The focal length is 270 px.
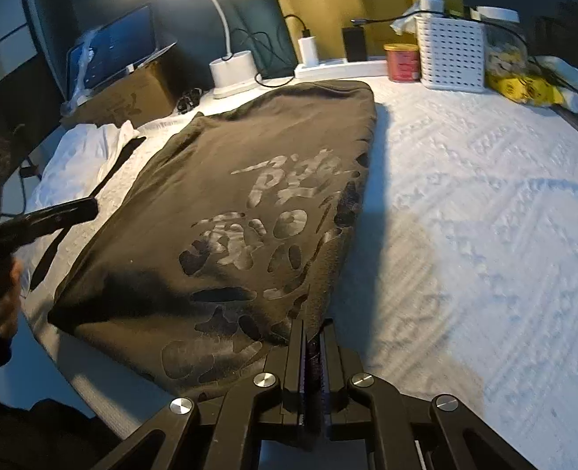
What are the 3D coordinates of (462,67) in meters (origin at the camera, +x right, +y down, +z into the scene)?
(0.239, -0.247, 0.277)

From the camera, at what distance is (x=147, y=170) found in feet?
0.983

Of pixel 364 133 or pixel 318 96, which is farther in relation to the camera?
pixel 318 96

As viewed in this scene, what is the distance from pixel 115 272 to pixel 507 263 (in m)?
0.271

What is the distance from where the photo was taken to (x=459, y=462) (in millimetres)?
35

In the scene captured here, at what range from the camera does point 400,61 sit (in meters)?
0.337

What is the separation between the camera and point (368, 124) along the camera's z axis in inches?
9.44

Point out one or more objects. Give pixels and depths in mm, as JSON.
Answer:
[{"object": "white perforated basket", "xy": [451, 53], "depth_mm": 269}, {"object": "white textured bedspread", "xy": [513, 214], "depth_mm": 146}, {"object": "brown shirt", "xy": [235, 214], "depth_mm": 199}]

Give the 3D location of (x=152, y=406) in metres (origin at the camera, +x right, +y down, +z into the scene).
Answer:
(-0.082, 0.097, 0.122)

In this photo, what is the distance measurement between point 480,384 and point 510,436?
0.109ft

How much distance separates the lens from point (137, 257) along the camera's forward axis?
187 mm

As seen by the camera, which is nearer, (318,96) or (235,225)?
(235,225)

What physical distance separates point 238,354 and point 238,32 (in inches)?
22.94

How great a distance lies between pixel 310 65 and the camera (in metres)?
0.429

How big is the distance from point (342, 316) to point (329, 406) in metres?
0.073

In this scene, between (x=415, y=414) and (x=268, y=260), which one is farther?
(x=268, y=260)

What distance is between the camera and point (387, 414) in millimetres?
56

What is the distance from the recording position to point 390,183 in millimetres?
197
